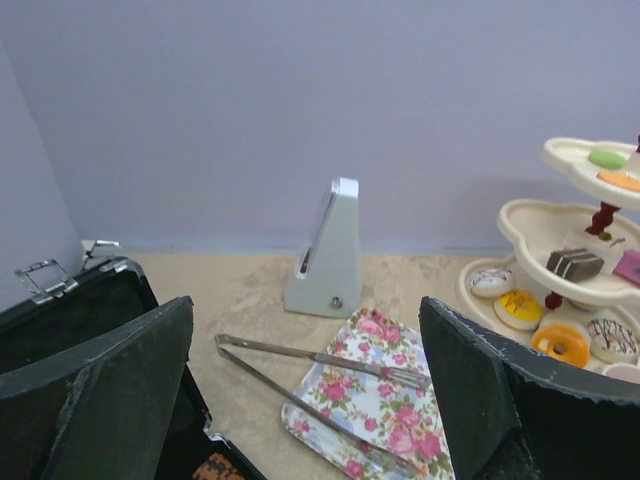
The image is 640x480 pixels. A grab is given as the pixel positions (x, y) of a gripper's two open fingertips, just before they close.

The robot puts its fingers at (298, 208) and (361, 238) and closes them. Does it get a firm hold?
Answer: No

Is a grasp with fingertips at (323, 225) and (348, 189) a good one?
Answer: Yes

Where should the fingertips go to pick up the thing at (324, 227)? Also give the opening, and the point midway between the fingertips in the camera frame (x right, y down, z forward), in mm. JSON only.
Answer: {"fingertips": [[308, 196], [370, 224]], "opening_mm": 90, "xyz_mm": [15, -41, 481]}

